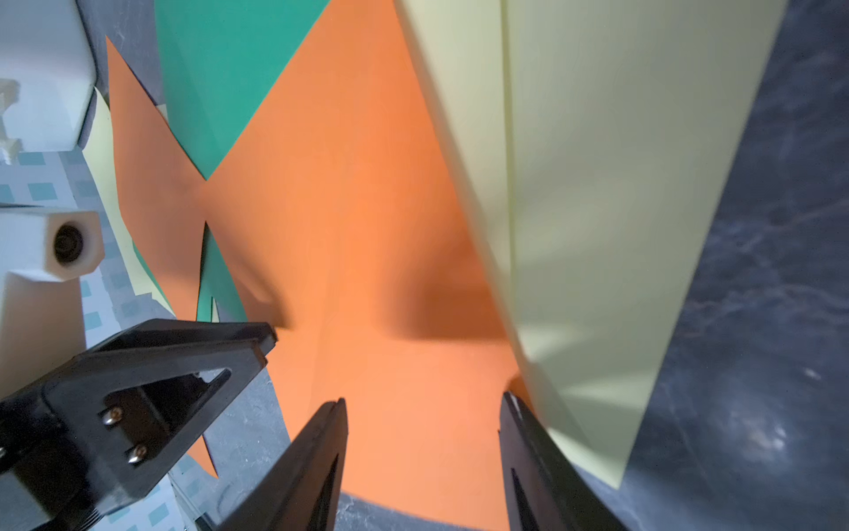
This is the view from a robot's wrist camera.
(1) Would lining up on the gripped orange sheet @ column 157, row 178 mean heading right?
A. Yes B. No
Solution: B. No
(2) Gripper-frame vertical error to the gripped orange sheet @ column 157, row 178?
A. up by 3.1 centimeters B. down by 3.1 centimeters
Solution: A. up by 3.1 centimeters
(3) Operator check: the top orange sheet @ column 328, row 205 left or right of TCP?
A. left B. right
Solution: A. left
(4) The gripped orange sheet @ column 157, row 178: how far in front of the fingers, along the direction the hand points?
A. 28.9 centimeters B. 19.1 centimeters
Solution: B. 19.1 centimeters
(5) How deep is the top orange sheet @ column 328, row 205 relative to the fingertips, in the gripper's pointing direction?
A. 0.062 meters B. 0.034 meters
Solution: A. 0.062 meters
